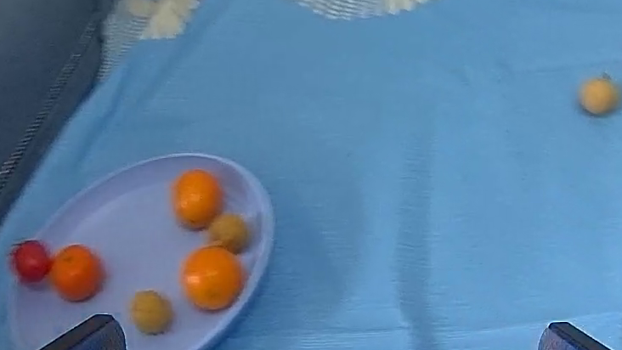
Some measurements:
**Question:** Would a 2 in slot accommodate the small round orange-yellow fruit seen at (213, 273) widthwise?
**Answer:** yep

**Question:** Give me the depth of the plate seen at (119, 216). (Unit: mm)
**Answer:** 437 mm, roughly.

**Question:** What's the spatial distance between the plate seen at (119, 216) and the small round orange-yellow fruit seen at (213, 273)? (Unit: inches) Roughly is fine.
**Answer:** About 5 in, straight-line.

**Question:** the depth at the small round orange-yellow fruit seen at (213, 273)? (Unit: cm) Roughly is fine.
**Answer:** Around 35 cm.

